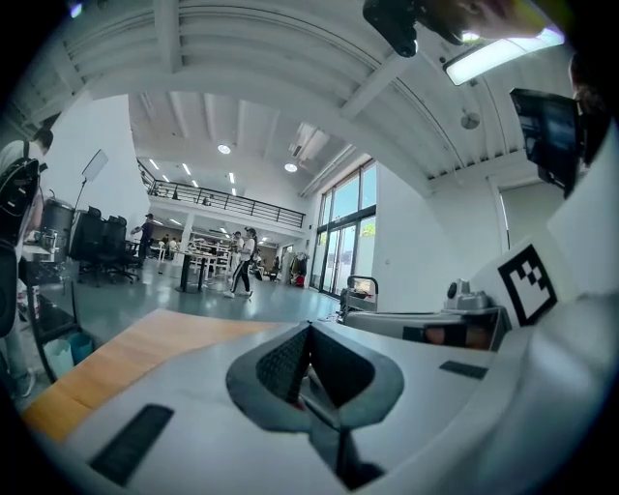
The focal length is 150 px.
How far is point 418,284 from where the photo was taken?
6.979ft

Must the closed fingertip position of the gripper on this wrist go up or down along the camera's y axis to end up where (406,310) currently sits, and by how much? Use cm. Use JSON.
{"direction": "down", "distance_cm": 105.5}

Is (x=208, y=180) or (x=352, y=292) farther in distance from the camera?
(x=208, y=180)

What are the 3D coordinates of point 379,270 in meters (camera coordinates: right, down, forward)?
(1.573, 0.460, 2.967)

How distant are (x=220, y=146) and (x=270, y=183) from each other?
2766 millimetres

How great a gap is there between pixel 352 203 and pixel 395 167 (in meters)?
2.999

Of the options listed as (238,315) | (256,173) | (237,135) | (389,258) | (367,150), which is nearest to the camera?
(367,150)

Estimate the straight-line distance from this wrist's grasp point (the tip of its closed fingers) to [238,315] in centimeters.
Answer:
252.4

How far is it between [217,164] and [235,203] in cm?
208.7

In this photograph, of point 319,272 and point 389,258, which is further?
point 319,272

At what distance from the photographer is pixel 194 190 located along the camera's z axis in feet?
17.848

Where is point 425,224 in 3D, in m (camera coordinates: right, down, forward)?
(2.108, -0.439, 2.178)

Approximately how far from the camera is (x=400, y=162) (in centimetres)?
167.3

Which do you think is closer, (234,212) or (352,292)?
(352,292)

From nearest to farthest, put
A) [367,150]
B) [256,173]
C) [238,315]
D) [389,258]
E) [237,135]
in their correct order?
[367,150], [238,315], [389,258], [237,135], [256,173]

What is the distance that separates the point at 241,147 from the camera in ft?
18.004

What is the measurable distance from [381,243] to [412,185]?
1420 mm

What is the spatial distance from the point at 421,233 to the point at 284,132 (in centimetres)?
548.5

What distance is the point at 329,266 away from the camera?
530.2 cm

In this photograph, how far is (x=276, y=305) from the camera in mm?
3057

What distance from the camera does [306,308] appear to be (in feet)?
10.417

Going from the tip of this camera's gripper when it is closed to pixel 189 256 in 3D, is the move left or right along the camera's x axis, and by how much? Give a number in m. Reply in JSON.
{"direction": "left", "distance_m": 2.356}

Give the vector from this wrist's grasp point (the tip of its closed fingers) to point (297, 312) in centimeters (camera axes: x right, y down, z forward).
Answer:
(-21.2, 124.0, 269.9)

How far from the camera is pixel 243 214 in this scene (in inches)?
237.95

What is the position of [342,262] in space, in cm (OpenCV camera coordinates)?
(115.3, 43.5, 465.2)

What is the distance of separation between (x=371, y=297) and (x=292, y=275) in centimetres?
389.2

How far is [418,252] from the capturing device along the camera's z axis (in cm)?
223.7
